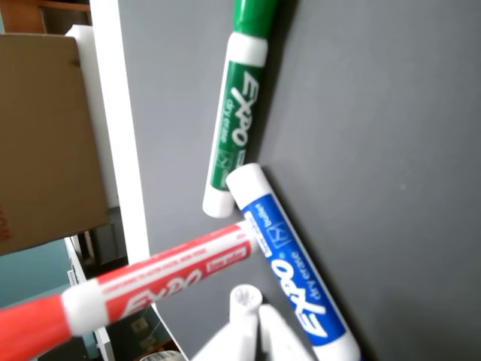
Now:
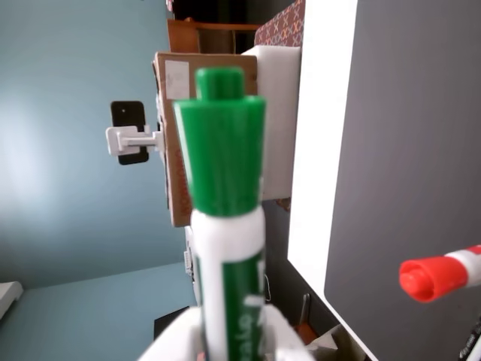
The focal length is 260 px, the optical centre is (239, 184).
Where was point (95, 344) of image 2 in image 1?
out of view
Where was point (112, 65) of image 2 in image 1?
out of view
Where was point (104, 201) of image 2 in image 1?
out of view
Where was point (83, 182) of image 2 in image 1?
out of view
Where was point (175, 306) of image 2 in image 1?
hidden
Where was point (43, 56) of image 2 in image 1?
out of view
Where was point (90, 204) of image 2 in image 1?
out of view
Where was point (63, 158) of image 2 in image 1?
out of view
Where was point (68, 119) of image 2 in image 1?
out of view
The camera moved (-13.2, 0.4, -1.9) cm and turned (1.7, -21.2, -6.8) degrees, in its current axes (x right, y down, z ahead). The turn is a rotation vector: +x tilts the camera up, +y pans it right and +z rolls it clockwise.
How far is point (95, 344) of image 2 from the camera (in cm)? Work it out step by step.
In image 1: out of view, so can't triangulate
Depth by eye ~ 261.1 cm
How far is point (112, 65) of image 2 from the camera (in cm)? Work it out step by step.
In image 1: out of view, so can't triangulate
Depth by eye ~ 264.3 cm
